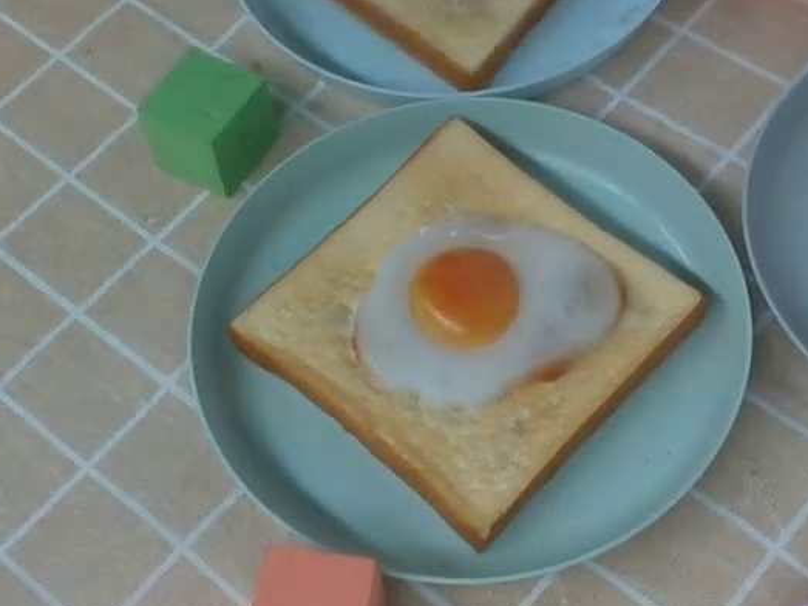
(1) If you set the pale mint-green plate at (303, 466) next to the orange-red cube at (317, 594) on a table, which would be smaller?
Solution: the orange-red cube
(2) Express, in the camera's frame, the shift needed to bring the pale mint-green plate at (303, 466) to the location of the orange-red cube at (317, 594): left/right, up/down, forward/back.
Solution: right 6 millimeters / down 32 millimeters / back 59 millimeters
